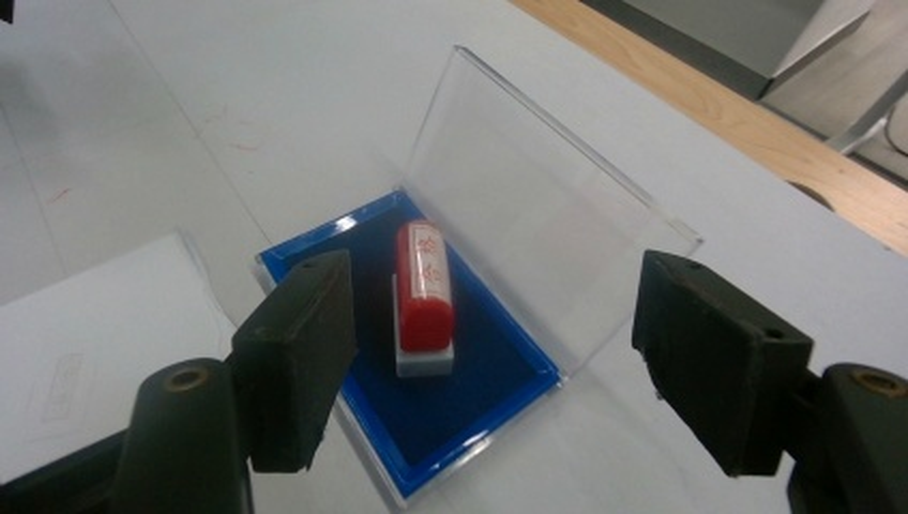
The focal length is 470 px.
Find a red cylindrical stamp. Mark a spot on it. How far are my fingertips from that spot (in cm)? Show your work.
Where the fingertips would meet: at (490, 283), depth ~ 11.2 cm
Red cylindrical stamp: at (425, 275), depth ~ 16.6 cm
Forward = object depth - fingertip depth = 16.6 - 11.2 = 5.4 cm
Right of the fingertips ~ -1.9 cm
Down from the fingertips ~ 0.0 cm
Total distance = sqrt(forward**2 + right**2 + down**2) = sqrt(5.4**2 + (-1.9)**2 + 0.0**2) = 5.7 cm
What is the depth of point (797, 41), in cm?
137.8
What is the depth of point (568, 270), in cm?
24.7
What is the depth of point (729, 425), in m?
0.07
